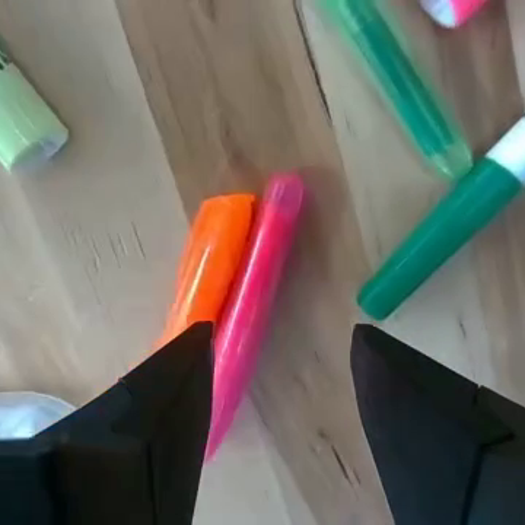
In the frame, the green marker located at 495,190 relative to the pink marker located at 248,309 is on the right.
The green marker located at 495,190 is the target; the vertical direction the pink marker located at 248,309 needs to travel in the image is up.
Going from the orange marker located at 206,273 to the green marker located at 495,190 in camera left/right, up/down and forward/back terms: 0.067m to the right, 0.019m up and 0.012m back.
